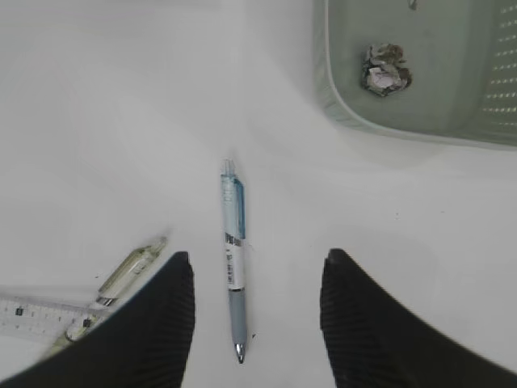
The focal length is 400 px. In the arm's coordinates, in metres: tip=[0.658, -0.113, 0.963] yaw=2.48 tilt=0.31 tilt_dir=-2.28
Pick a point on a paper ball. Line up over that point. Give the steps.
Paper ball: pixel (385, 69)
Going straight down, the gripper lands at: (247, 185)
Gap right in the image ≈ 0.094 m
Gap up in the image ≈ 0.082 m
Image right, in the arm's axes = (cos(yaw), sin(yaw)) = (cos(2.48), sin(2.48)) = (-0.789, 0.614)
Image up, in the arm's axes = (-sin(yaw), cos(yaw)) = (-0.614, -0.789)
Move = gap right * image right + gap up * image up = 0.094 * (-0.789, 0.614) + 0.082 * (-0.614, -0.789) = (-0.125, -0.007) m
Target = tip + move = (0.658, -0.113) + (-0.125, -0.007) = (0.533, -0.120) m
Distance to move = sqrt((-0.125)^2 + (-0.007)^2) = 0.125 m
Already lined up (within 0.02 m)? 0.125 >= 0.02, so no
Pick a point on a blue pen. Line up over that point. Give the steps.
Blue pen: pixel (233, 255)
Going straight down, the gripper lands at: (247, 185)
Gap right in the image ≈ -0.011 m
Gap up in the image ≈ -0.049 m
Image right, in the arm's axes = (cos(yaw), sin(yaw)) = (cos(2.48), sin(2.48)) = (-0.789, 0.614)
Image up, in the arm's axes = (-sin(yaw), cos(yaw)) = (-0.614, -0.789)
Move = gap right * image right + gap up * image up = -0.011 * (-0.789, 0.614) + (-0.049) * (-0.614, -0.789) = (0.039, 0.032) m
Target = tip + move = (0.658, -0.113) + (0.039, 0.032) = (0.697, -0.081) m
Distance to move = sqrt(0.039^2 + 0.032^2) = 0.050 m
Already lined up (within 0.02 m)? 0.050 >= 0.02, so no
